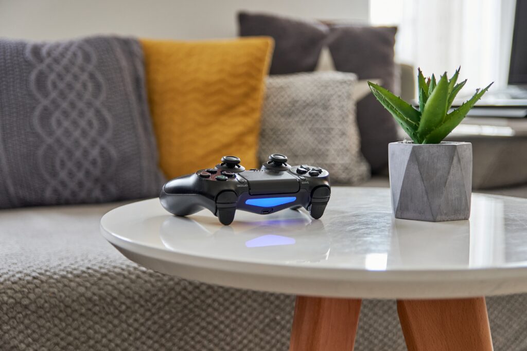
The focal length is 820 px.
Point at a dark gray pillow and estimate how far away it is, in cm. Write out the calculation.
Pixel: (346, 58)
Edge pixels: (243, 12), (396, 127)
Size in pixels = √((396 − 243)² + (127 − 12)²) = 191 px
Physical size ≈ 39.9 cm
Depth = focal length × physical size / size in pixels = 820 × 39.9 / 191 = 171.3 cm
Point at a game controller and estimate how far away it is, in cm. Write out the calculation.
Pixel: (247, 190)
Edge pixels: (159, 196), (328, 185)
Size in pixels = √((328 − 159)² + (196 − 185)²) = 169 px
Physical size ≈ 18.2 cm
Depth = focal length × physical size / size in pixels = 820 × 18.2 / 169 = 88.3 cm
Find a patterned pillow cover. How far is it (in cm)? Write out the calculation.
Pixel: (206, 100)
Edge pixels: (187, 173), (222, 40)
Size in pixels = √((222 − 187)² + (173 − 40)²) = 138 px
Physical size ≈ 25.6 cm
Depth = focal length × physical size / size in pixels = 820 × 25.6 / 138 = 152.1 cm
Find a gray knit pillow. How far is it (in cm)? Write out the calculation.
Pixel: (314, 124)
Edge pixels: (271, 75), (364, 180)
Size in pixels = √((364 − 271)² + (180 − 75)²) = 140 px
Physical size ≈ 26.9 cm
Depth = focal length × physical size / size in pixels = 820 × 26.9 / 140 = 157.6 cm
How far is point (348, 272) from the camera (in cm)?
72.7
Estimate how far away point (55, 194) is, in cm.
138.9
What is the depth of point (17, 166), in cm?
135.6
